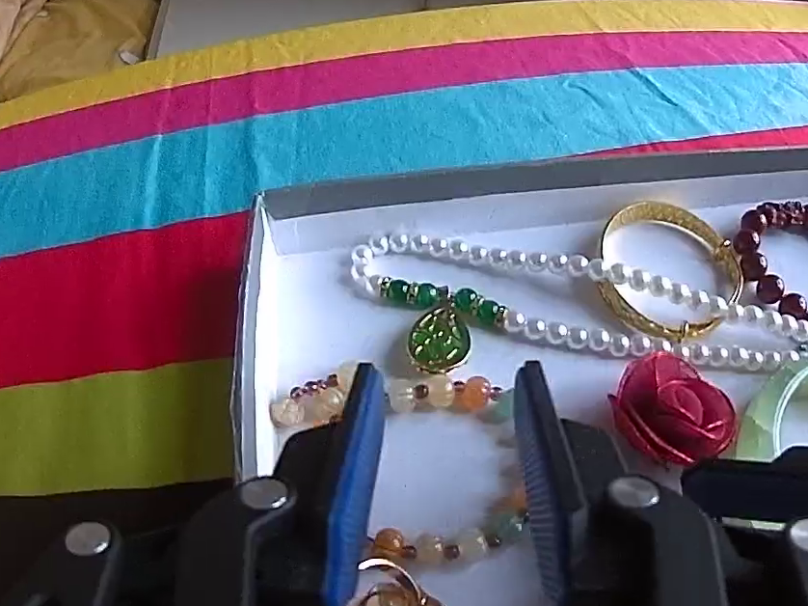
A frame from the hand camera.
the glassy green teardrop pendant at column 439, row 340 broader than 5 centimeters No
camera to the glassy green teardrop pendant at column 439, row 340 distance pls 18.4 centimeters
